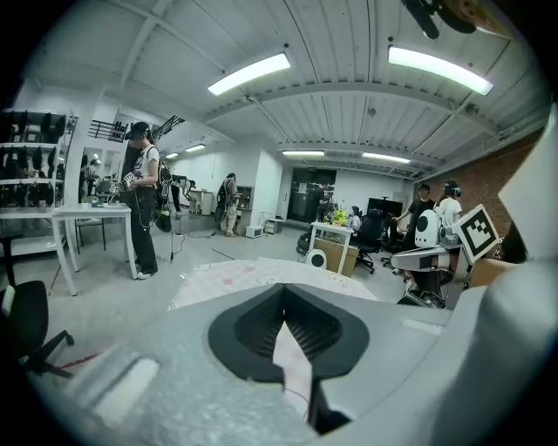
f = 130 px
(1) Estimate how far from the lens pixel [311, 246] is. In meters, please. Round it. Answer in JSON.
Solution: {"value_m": 1.92}
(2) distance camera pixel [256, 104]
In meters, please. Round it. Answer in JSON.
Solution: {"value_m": 1.88}
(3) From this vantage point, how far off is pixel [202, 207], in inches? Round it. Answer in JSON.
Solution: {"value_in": 145}
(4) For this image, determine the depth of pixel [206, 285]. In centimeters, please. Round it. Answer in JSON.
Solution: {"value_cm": 32}
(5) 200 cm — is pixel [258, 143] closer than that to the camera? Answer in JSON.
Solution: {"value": false}
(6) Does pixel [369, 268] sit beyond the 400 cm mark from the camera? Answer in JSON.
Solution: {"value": false}
